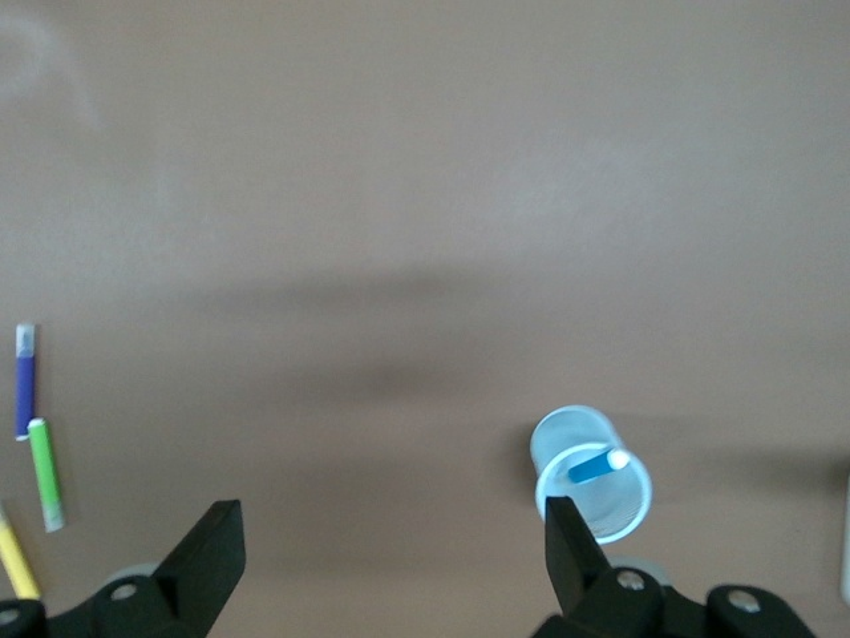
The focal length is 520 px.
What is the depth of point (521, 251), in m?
0.490
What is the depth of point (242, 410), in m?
0.550
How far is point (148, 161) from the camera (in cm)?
52.3
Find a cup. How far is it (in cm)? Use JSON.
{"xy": [612, 501], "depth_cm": 45.8}
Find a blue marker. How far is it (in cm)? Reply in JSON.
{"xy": [24, 335], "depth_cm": 56.5}
